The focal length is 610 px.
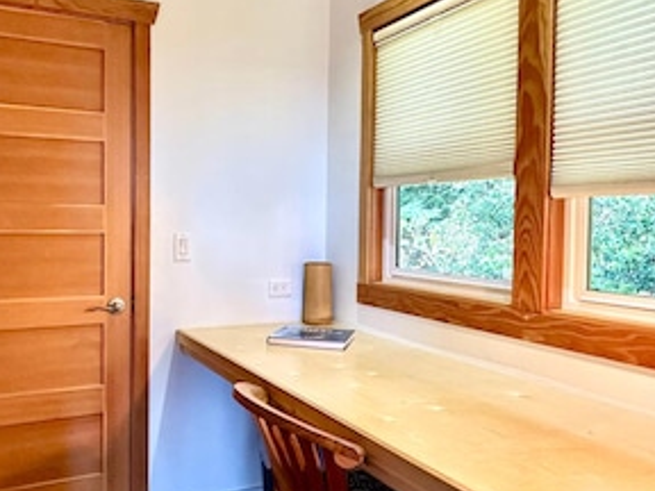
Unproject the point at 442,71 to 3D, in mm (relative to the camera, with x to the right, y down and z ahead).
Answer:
(390, -614, 2212)

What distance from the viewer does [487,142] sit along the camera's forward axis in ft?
6.71

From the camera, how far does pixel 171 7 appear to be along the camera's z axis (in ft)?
7.93

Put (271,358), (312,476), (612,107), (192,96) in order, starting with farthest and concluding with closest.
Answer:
(192,96), (271,358), (612,107), (312,476)

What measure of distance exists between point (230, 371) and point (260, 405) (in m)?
0.66

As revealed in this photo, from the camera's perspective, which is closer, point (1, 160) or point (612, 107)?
point (612, 107)

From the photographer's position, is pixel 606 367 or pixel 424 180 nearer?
pixel 606 367

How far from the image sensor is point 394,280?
8.37ft

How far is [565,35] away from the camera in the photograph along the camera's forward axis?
1.78 m

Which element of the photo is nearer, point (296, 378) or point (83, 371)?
point (296, 378)

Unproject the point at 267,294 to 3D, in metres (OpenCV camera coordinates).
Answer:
(-0.28, 0.22, 2.71)

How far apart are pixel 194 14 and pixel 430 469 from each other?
2.01 meters

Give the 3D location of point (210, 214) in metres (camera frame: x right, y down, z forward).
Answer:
(-0.51, -0.13, 2.55)

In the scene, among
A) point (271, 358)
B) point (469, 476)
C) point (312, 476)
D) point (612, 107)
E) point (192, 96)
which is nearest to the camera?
point (469, 476)

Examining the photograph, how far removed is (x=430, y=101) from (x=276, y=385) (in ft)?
3.81

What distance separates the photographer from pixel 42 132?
2.17 metres

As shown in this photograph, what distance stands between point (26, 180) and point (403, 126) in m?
1.43

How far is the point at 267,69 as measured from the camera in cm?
266

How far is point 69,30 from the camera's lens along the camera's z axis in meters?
2.21

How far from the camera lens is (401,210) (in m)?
2.60

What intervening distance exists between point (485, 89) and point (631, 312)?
81 cm

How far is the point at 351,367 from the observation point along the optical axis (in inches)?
78.9

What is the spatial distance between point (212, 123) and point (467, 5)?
3.54 feet
